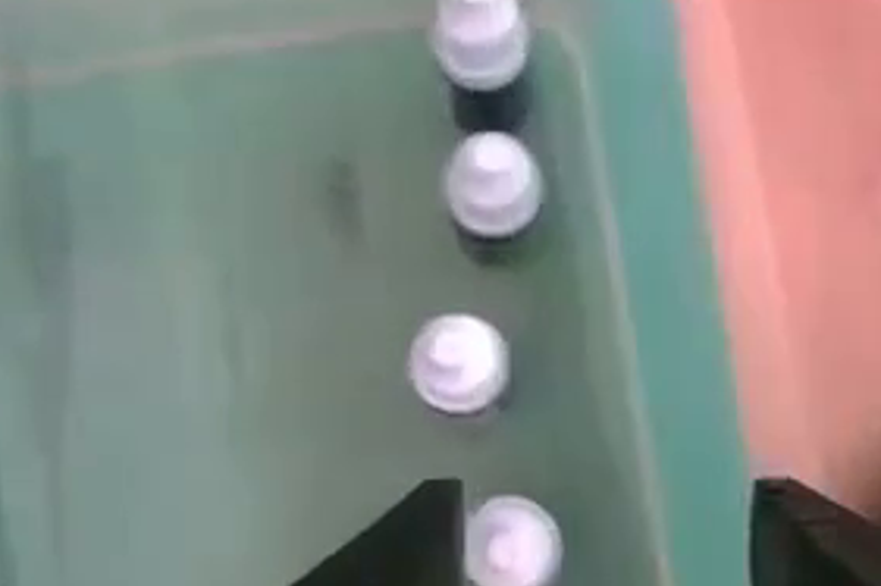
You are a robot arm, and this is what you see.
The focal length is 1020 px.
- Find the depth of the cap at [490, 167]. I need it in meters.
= 0.185
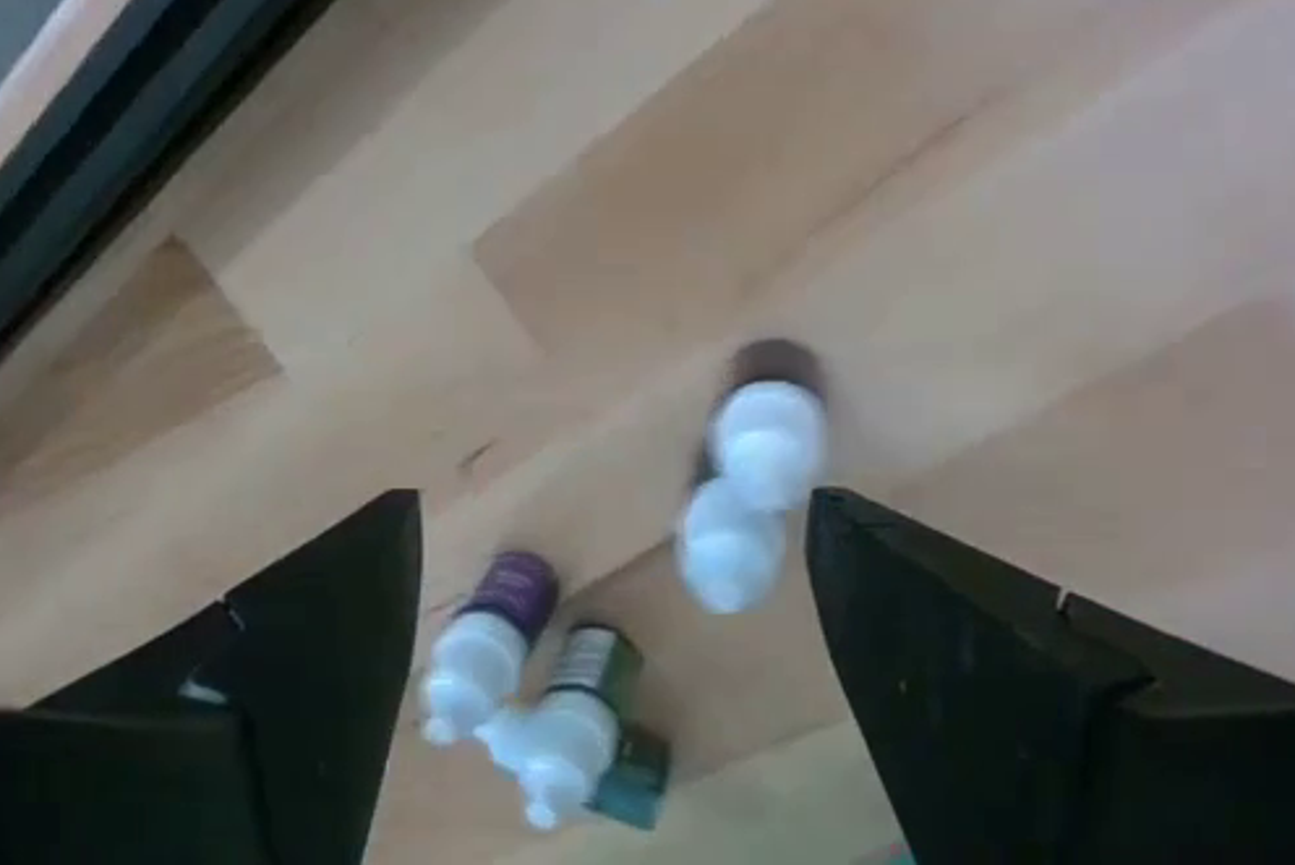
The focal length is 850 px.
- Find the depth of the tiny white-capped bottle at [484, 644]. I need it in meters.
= 0.166
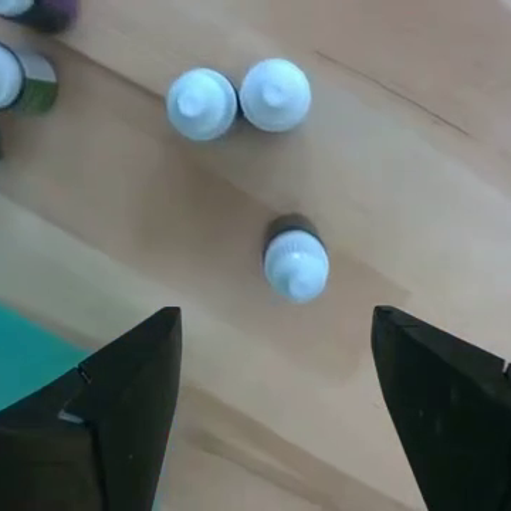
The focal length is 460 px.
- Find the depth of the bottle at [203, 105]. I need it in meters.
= 0.107
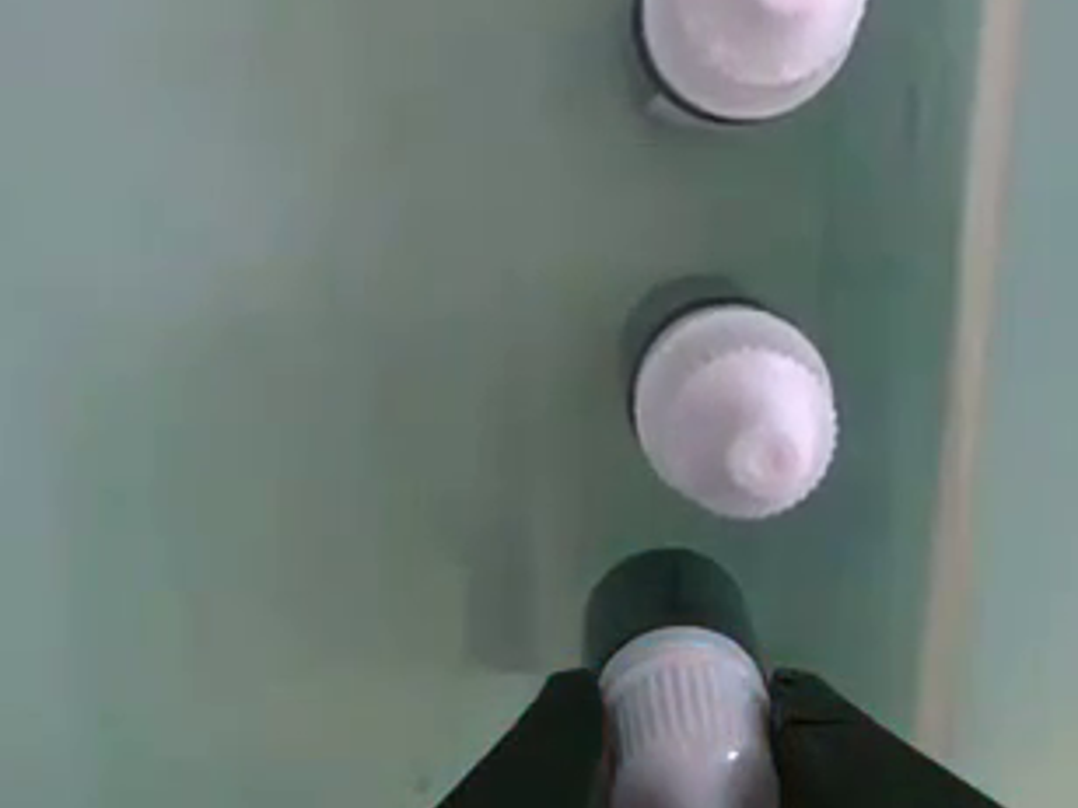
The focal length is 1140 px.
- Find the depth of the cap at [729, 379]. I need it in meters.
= 0.090
